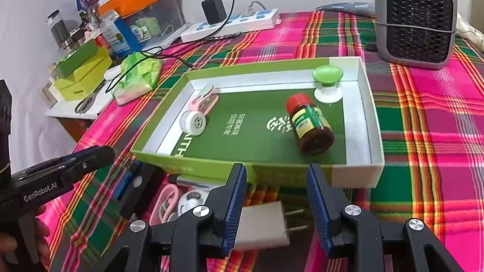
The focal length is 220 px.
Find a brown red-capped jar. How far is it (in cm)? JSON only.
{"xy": [309, 124], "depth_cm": 17.5}
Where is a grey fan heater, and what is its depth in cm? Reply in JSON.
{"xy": [415, 21], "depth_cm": 20.6}
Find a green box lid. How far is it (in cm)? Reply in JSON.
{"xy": [375, 140], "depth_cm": 16.2}
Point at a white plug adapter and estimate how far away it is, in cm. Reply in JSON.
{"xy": [264, 226], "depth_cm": 13.3}
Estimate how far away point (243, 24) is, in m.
0.443
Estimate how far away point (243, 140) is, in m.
0.217
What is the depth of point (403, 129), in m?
0.186
